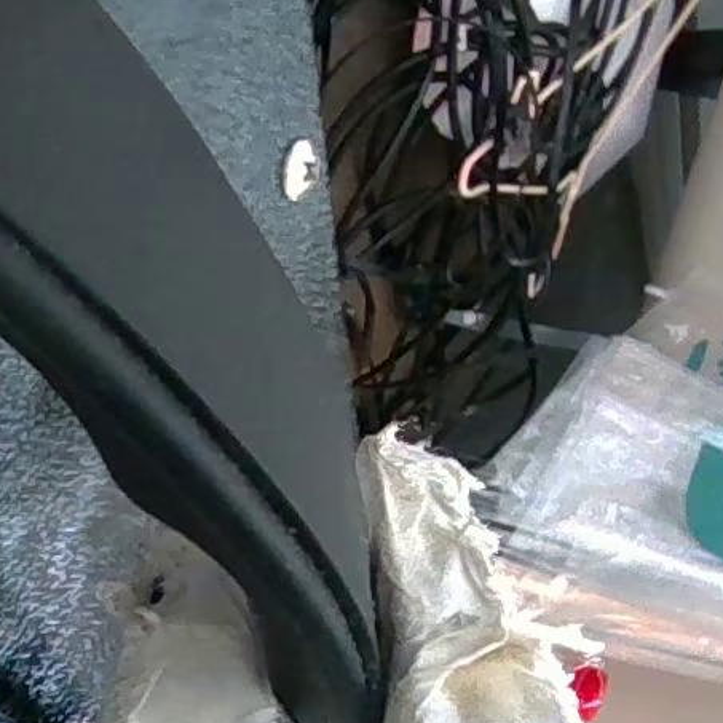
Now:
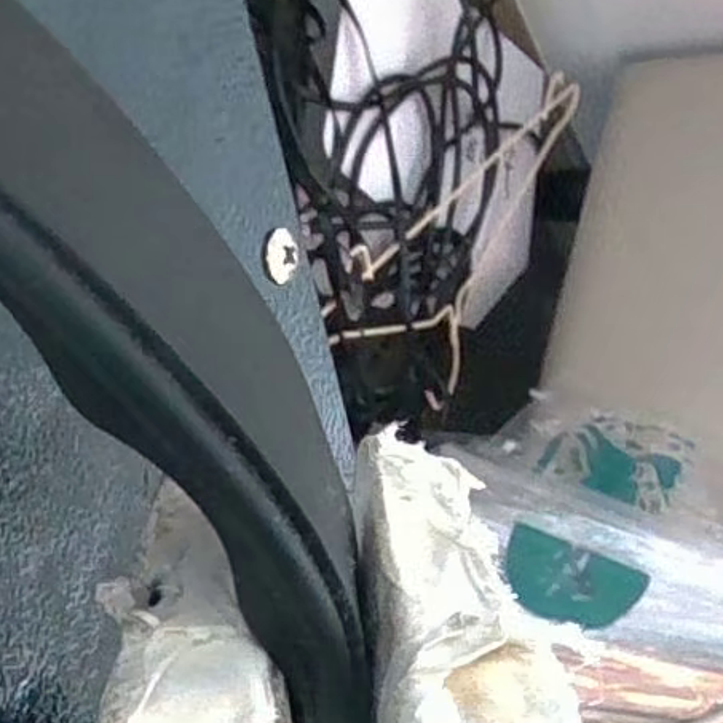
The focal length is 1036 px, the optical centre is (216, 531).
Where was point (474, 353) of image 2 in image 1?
[576, 236]
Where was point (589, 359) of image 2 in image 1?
out of view
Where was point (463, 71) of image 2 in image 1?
out of view
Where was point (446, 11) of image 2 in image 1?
out of view
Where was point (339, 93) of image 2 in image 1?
out of view
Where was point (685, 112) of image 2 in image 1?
out of view
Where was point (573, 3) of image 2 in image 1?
out of view
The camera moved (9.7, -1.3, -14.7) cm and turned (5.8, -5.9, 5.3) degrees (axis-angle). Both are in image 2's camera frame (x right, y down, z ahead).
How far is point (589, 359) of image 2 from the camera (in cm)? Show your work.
Same point in image 1: out of view, so can't triangulate
Estimated depth ~ 76.2 cm
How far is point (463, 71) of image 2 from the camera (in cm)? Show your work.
Same point in image 1: out of view, so can't triangulate
Estimated depth ~ 75.4 cm
